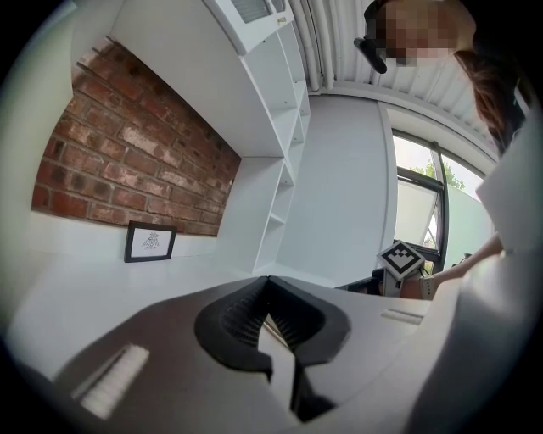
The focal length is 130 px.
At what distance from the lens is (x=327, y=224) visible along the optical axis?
3.219 ft

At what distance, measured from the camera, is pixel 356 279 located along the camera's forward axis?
0.824 metres

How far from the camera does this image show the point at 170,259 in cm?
35.3

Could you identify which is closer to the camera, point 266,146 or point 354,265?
point 266,146

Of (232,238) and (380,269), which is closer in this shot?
(380,269)

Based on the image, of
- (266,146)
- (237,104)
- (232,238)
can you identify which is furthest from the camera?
(232,238)

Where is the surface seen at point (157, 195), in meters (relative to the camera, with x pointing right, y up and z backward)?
(-0.387, 0.069, -0.358)

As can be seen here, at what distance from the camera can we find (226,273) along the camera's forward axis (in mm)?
421

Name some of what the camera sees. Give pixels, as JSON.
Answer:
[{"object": "window", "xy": [423, 213]}]

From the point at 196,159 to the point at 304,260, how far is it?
98.5 centimetres

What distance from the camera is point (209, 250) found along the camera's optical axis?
543mm

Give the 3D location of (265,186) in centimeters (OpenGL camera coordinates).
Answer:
(-1.2, 12.5, -53.3)

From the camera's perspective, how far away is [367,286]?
163mm

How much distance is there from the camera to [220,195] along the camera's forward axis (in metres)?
0.653

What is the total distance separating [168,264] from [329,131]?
1.613 m

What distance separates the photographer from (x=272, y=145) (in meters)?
0.472

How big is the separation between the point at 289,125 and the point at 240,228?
1.765ft

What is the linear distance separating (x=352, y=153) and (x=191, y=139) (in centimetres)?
128.3
